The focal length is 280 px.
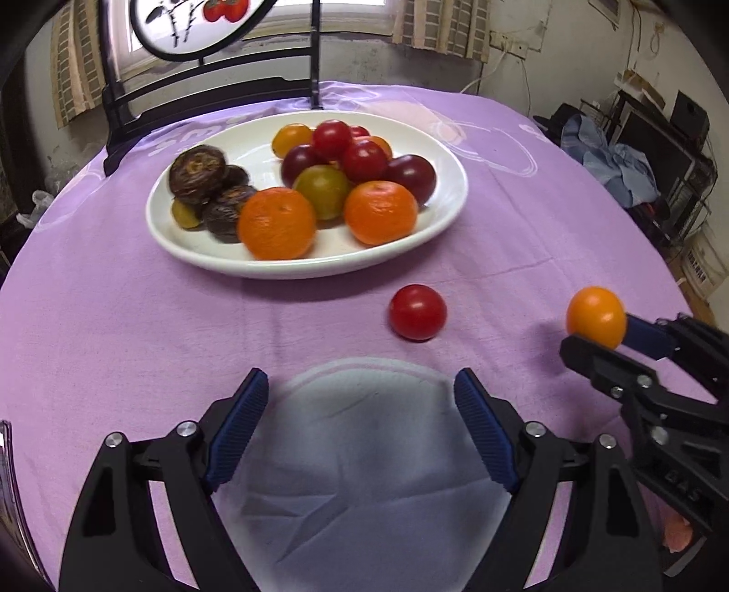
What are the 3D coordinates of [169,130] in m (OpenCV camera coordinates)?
(-0.316, -0.281, 0.321)

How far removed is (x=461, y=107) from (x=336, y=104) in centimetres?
22.1

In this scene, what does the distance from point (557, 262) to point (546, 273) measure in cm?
2.4

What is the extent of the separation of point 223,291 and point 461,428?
0.498 feet

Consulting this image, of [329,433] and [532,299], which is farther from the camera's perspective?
[532,299]

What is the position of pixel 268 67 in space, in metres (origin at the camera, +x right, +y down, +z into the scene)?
(-0.320, -0.807, 0.684)

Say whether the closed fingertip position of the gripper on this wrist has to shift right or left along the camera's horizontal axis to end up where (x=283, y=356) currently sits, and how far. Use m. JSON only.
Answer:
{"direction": "left", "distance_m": 0.038}

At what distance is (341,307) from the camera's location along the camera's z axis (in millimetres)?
154

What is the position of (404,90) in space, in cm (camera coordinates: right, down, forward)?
(8.1, -38.4, 40.4)

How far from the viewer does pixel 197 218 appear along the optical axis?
16.5 cm

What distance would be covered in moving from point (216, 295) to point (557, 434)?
0.21 meters

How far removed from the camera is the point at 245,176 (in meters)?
0.18

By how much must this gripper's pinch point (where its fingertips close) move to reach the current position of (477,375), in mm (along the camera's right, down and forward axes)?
(62, 5, 5)

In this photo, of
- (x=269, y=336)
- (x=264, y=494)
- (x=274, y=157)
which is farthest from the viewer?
(x=274, y=157)

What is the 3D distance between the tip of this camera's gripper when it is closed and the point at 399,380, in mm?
20

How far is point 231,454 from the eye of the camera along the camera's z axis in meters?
0.07

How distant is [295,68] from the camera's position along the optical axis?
2.345 feet

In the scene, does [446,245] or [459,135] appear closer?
[446,245]

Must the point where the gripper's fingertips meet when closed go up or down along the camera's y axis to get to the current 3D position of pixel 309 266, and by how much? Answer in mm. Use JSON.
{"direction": "up", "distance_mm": 50}

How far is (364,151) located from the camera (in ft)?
0.52

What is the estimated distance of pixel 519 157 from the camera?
0.29 meters

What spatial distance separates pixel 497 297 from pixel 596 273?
0.422ft

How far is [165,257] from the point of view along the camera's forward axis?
0.553ft

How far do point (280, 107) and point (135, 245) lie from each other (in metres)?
0.31

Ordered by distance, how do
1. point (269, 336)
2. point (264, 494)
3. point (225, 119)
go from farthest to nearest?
1. point (225, 119)
2. point (269, 336)
3. point (264, 494)

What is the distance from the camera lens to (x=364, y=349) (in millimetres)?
140

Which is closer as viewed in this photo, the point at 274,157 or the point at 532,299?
the point at 532,299
